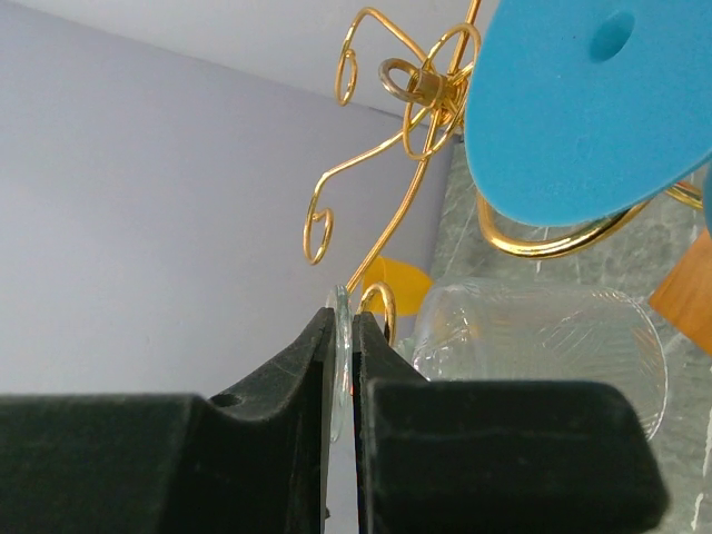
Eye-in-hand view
- camera depth of the spot at (116, 56): 653 millimeters
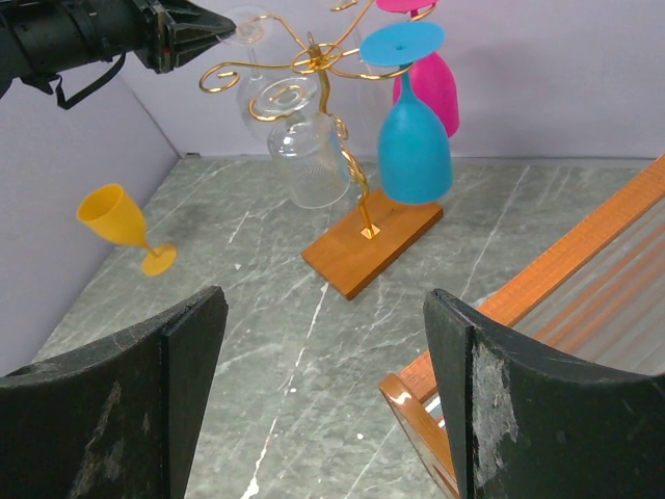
- camera depth of the spot at (177, 261): 775 millimeters
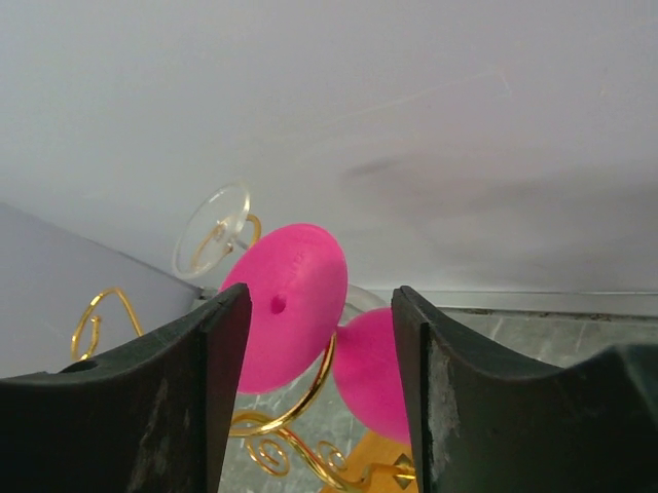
- camera depth of the spot at (115, 245): 738 millimeters
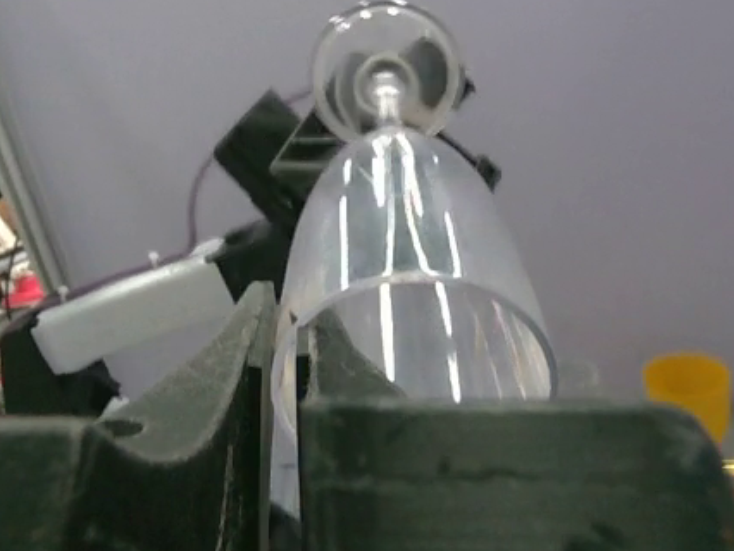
- camera depth of the spot at (16, 126): 818 millimeters
